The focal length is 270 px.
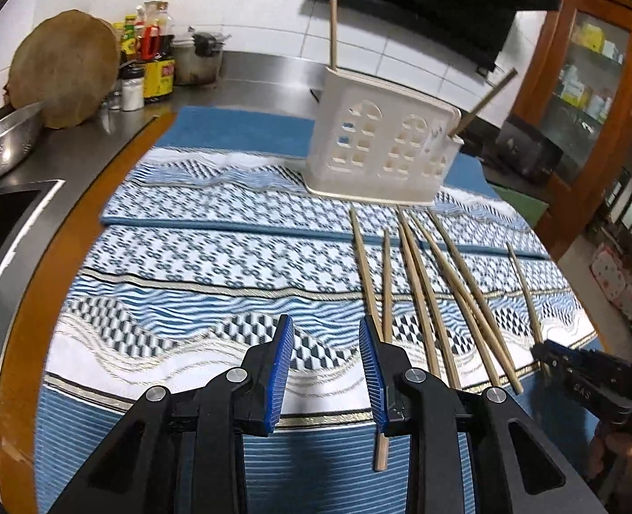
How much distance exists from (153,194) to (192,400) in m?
0.258

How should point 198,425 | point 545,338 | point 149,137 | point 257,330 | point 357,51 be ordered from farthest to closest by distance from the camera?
point 357,51 → point 149,137 → point 545,338 → point 257,330 → point 198,425

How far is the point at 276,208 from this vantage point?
278 millimetres

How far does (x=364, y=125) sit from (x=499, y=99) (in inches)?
55.56

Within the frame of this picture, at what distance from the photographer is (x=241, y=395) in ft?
0.228

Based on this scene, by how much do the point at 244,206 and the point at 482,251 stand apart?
12.06 inches

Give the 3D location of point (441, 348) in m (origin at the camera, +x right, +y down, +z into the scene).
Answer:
(0.104, 0.077, 0.203)

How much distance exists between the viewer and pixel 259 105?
63.1 cm

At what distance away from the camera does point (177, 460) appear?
48mm

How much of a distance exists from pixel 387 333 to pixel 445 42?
122.9 centimetres

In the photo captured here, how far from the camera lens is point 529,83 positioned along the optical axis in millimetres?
915

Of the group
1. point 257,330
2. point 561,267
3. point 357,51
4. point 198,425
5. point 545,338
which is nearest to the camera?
point 198,425

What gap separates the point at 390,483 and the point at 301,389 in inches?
3.43

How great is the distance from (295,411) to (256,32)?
113.9 cm

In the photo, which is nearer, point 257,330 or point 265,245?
point 257,330

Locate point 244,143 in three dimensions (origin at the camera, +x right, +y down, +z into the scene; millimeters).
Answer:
(-110, -172, 381)

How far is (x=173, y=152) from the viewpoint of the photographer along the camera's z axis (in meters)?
0.326

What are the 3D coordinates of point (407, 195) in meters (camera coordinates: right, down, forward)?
(0.121, -0.082, 0.343)

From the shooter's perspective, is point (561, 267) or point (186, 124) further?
point (561, 267)

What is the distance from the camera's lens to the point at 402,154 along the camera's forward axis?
29.3 cm

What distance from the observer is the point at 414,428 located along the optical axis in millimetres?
59

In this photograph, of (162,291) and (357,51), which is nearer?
(162,291)

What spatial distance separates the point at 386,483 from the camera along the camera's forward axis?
12.2cm
